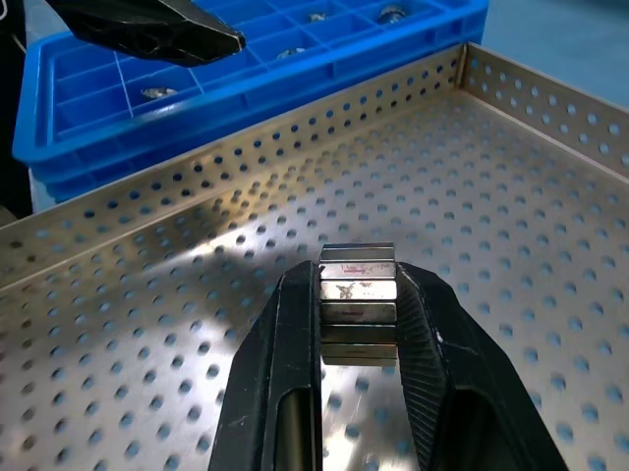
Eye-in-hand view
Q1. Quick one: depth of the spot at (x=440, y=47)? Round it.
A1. approx. 31 cm

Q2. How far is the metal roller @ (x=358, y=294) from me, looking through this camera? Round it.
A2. approx. 9 cm

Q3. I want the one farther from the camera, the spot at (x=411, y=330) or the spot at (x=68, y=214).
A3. the spot at (x=68, y=214)

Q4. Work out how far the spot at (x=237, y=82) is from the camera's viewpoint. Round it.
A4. approx. 26 cm

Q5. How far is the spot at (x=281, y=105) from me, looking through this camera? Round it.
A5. approx. 28 cm

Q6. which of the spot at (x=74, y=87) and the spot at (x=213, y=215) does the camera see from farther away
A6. the spot at (x=74, y=87)

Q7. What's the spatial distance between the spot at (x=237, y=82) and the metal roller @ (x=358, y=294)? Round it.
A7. approx. 22 cm

